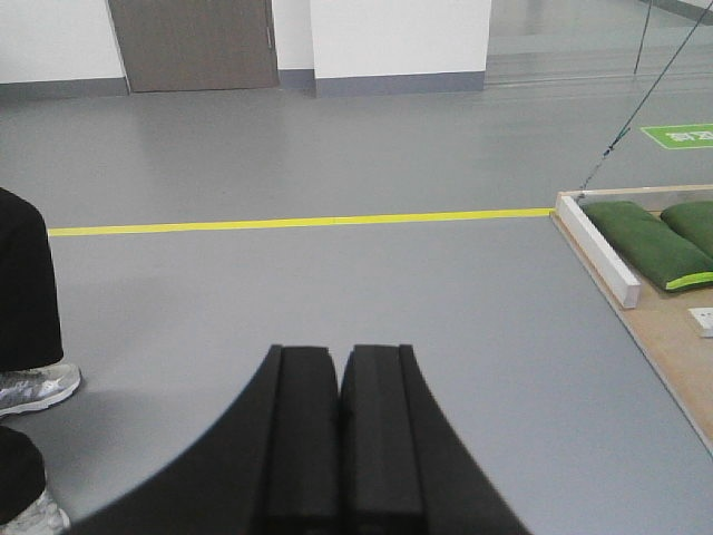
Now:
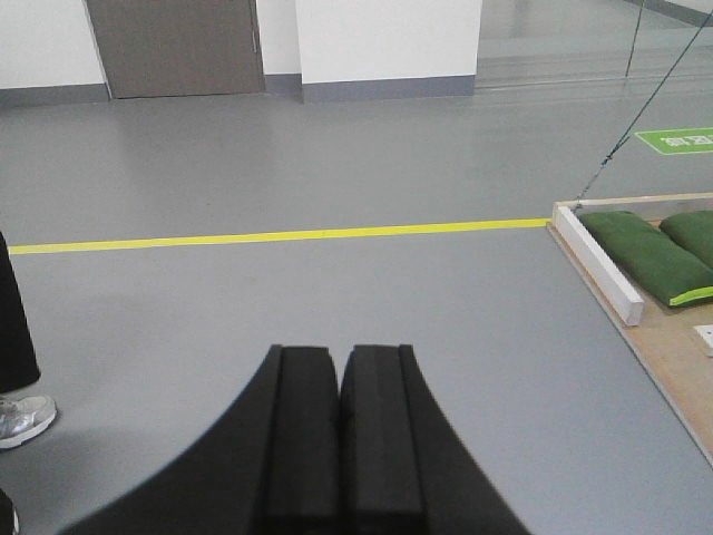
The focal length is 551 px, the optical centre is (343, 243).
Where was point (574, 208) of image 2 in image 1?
[577, 198]
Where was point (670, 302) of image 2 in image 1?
[666, 286]
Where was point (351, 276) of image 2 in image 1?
[360, 261]
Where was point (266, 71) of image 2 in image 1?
[281, 67]
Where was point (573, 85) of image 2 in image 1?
[582, 82]
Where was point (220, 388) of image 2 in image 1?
[234, 360]
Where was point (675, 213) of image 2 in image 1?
[676, 203]
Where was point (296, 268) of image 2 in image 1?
[307, 252]
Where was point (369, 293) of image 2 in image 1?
[376, 276]
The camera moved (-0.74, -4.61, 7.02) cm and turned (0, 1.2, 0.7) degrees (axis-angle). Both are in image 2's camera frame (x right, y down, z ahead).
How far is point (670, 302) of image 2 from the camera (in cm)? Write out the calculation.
Same point in image 1: (666, 286)
Lens distortion: small
Without the rotation = (666, 286) rotated by (0, -1.2, -0.7) degrees = (651, 282)
Disparity in y = 282 - 302 = -20 px
Pixels from centre = 282 - 243 = 39 px
Depth = (focal length * move down - pixels from centre * move ahead) / disparity = (551 * (-4.61) - 39 * 7.02) / (-20) = (-2540.11 - 273.78) / (-20) = -2813.89 / (-20) = 140.7 cm
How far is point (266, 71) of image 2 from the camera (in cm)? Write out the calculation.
Same point in image 1: (281, 67)
Lens distortion: small
Without the rotation = (281, 67) rotated by (0, -1.2, -0.7) degrees = (267, 67)
Disparity in y = 67 - 71 = -4 px, too small to triangulate
Depth by eye ~ 320.9 cm
